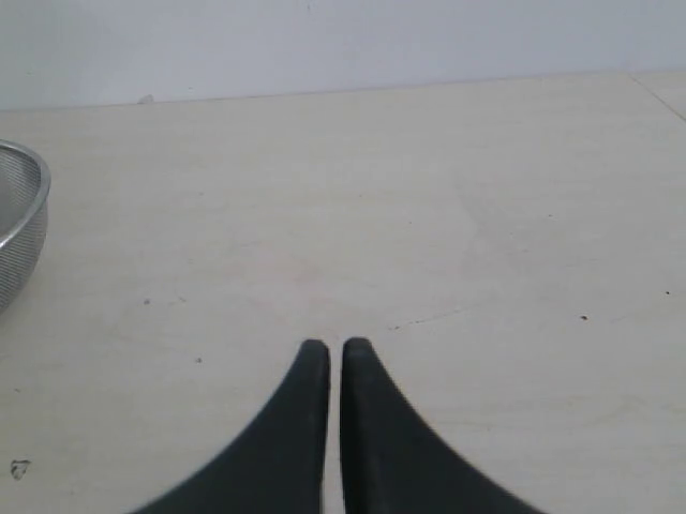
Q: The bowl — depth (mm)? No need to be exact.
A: 332
